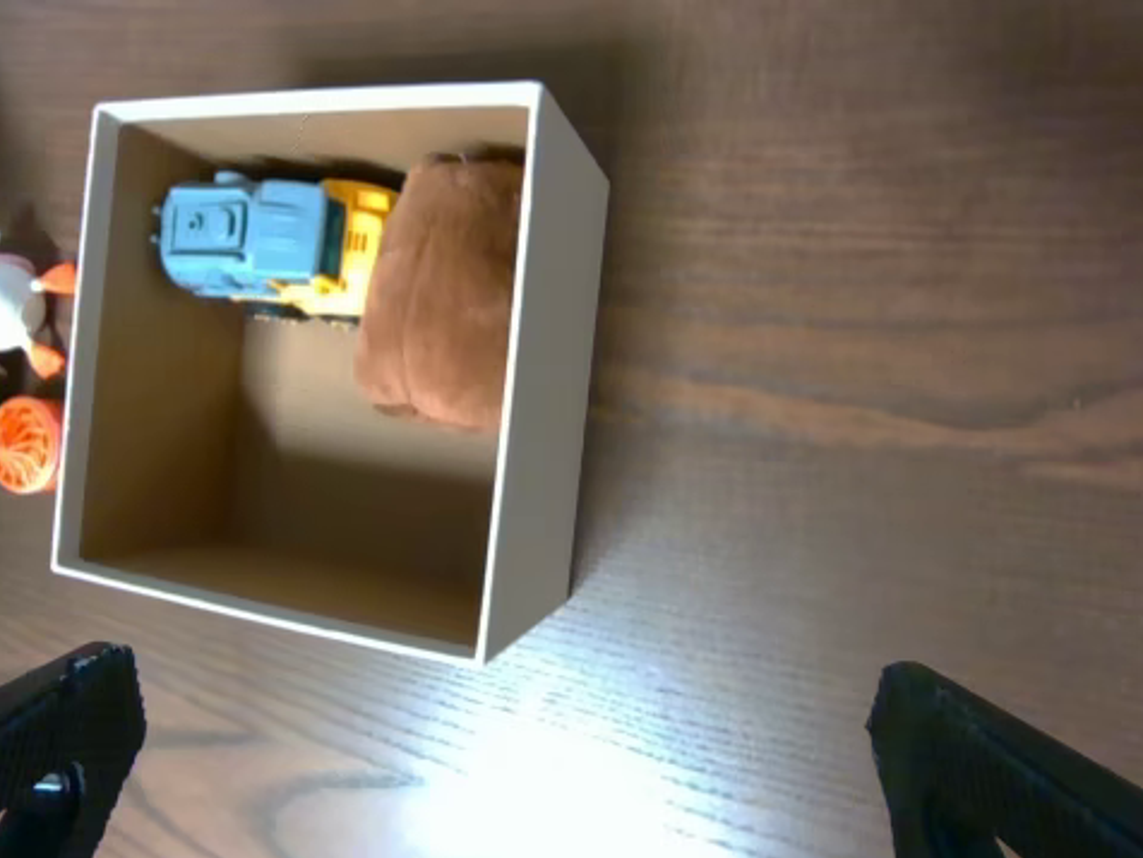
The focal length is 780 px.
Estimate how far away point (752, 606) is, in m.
0.318
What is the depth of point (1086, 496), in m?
0.280
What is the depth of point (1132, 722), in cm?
27.3
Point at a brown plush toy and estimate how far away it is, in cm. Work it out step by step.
Position in the image: (428, 368)
Edges: (425, 420), (452, 157)
Size in the image = sqrt((452 - 425)^2 + (420 - 157)^2) = 264 px
Real size ≈ 10.0 cm
Depth = focal length * real size / size in the image = 780 * 10.0 / 264 = 29.5 cm
